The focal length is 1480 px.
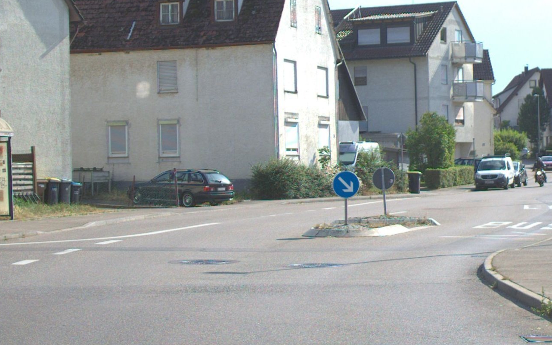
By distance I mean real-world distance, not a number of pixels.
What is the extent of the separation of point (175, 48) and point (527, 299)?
4953 centimetres

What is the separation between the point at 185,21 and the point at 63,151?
15.1m

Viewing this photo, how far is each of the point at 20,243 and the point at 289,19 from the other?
121ft

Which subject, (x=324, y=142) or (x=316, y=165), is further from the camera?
(x=324, y=142)

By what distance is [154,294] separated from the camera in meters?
16.6

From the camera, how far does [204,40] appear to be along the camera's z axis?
63.8 meters

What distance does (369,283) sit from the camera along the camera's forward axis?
1813 centimetres

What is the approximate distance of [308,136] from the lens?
216 feet

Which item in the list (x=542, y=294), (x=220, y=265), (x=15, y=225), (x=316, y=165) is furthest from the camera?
(x=316, y=165)

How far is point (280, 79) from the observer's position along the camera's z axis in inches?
2482

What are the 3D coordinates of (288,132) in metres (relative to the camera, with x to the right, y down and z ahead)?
(0.55, -1.69, 62.94)

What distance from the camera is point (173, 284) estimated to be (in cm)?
1829

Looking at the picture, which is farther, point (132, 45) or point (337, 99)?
point (337, 99)

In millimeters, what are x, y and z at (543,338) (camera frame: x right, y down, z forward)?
(2237, 1382, 12297)

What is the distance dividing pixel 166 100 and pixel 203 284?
154 feet

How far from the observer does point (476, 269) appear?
20.9 metres

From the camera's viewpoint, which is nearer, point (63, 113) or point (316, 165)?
point (63, 113)

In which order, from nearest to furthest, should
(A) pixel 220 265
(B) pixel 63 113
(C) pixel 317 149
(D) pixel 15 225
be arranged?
(A) pixel 220 265, (D) pixel 15 225, (B) pixel 63 113, (C) pixel 317 149

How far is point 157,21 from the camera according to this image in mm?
65179

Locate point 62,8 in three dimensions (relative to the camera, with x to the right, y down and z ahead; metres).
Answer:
(-7.41, -5.65, 51.35)

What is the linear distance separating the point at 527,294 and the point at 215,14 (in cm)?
4920

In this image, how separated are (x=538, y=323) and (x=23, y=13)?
38542mm

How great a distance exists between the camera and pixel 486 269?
2084 centimetres
